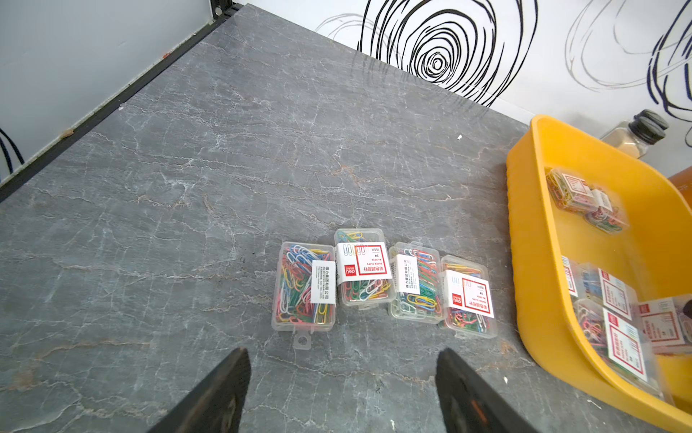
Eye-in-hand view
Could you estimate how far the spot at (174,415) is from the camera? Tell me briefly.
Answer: The range from the camera to the spot at (174,415) is 6.2 centimetres.
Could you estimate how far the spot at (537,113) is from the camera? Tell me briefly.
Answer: The range from the camera to the spot at (537,113) is 51.7 centimetres.
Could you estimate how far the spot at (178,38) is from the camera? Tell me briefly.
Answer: The range from the camera to the spot at (178,38) is 41.1 centimetres.
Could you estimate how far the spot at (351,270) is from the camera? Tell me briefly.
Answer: The range from the camera to the spot at (351,270) is 22.0 centimetres.
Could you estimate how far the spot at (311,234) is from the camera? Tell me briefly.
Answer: The range from the camera to the spot at (311,234) is 25.7 centimetres.
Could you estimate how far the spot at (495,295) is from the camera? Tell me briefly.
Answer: The range from the camera to the spot at (495,295) is 27.7 centimetres.
